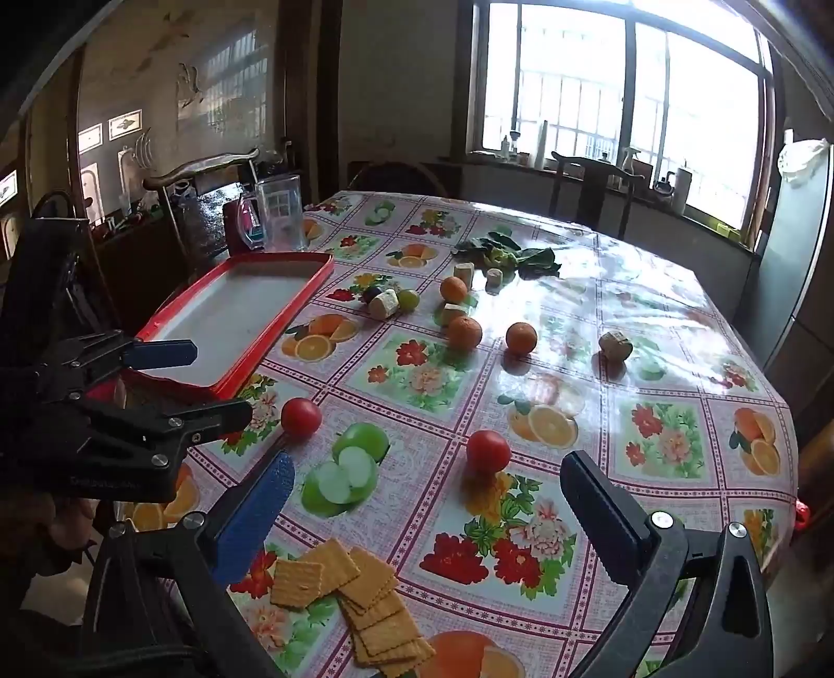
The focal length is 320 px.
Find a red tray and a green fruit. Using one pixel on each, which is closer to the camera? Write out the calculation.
Red tray: at (235, 312), depth ≈ 38.0 cm
Green fruit: at (366, 436), depth ≈ 24.5 cm
Compare the depths: 24.5 < 38.0
Closer to the camera: green fruit
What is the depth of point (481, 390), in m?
0.288
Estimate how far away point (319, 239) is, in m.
0.577
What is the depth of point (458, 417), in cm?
26.3
